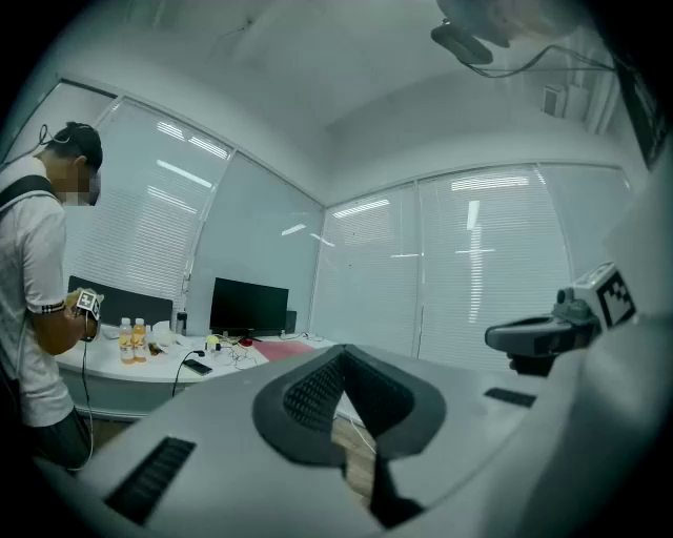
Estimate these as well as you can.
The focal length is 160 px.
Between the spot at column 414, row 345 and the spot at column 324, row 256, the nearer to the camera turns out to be the spot at column 414, row 345.
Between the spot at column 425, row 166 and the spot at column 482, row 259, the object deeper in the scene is the spot at column 425, row 166.
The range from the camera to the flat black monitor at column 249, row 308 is 43.9 inches.
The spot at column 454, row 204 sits 44.1 inches from the camera.
